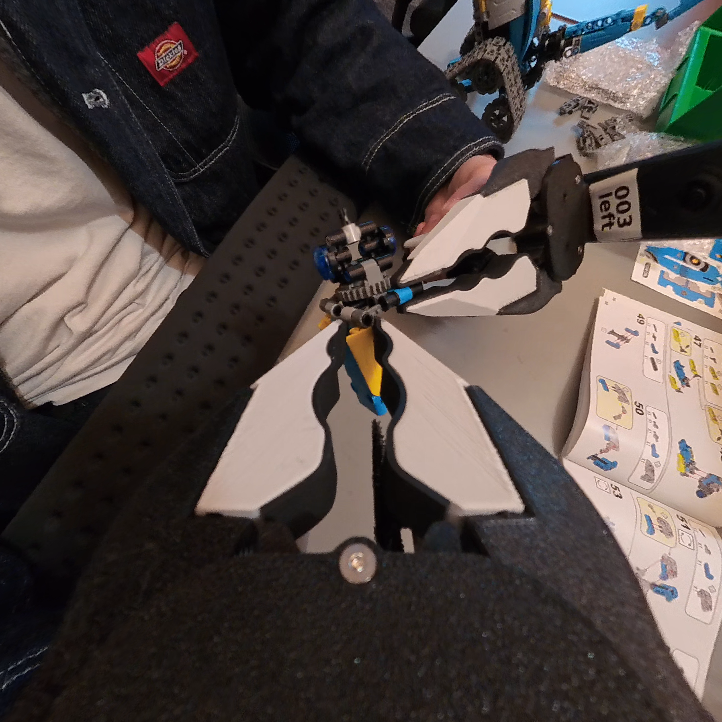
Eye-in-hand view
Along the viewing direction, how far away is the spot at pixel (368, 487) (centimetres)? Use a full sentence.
The camera is separated from the spot at pixel (368, 487) by 26.6 centimetres.
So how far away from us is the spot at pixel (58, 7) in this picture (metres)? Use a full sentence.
The estimated depth of the spot at pixel (58, 7) from the camera is 0.178 metres.
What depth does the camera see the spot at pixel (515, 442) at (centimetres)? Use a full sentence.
The spot at pixel (515, 442) lies at roughly 7.7 centimetres from the camera.
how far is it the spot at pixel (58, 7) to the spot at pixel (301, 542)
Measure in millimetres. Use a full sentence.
The vector from the spot at pixel (58, 7) to the spot at pixel (301, 542) has a length of 366 millimetres.
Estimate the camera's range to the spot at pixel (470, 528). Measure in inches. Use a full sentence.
The estimated depth of the spot at pixel (470, 528) from the camera is 2.4 inches.
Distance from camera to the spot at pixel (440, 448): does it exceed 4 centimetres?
yep
